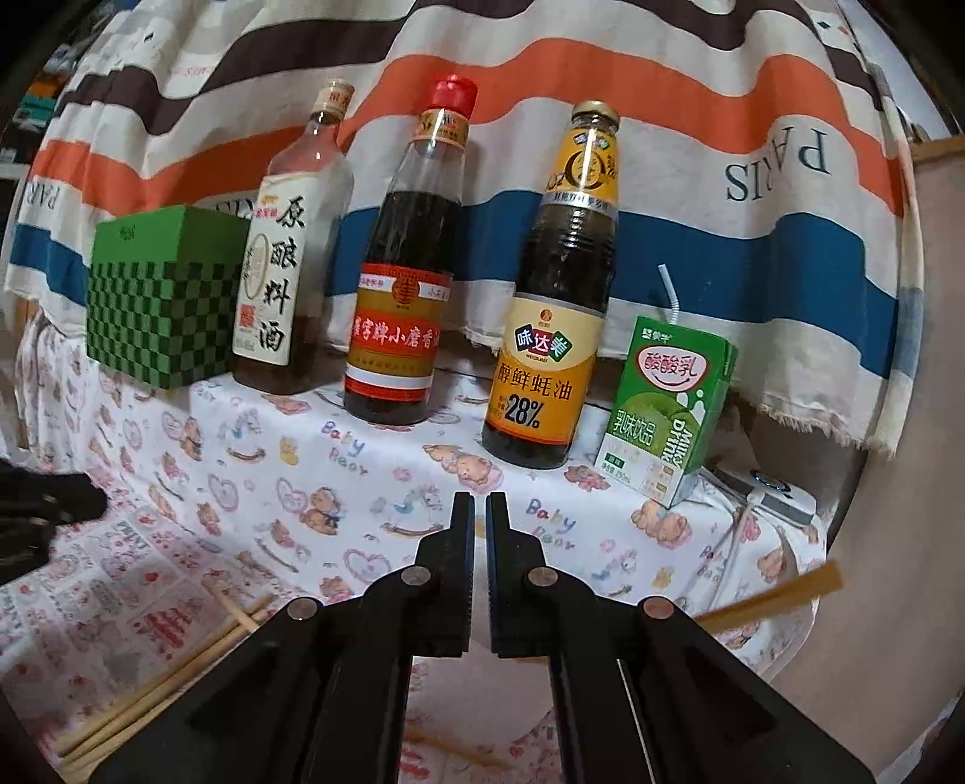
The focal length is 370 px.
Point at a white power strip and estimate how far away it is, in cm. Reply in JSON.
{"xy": [766, 495], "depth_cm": 21.3}
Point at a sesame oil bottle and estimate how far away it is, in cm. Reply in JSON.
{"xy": [411, 283], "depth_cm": 21.7}
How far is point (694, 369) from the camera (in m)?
0.193
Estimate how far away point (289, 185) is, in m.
0.204
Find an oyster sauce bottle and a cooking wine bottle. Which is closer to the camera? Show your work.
Oyster sauce bottle: at (555, 301), depth ≈ 19.8 cm
Cooking wine bottle: at (284, 265), depth ≈ 21.9 cm
Compare the depths: 19.8 < 21.9
Answer: oyster sauce bottle
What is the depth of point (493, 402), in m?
0.232
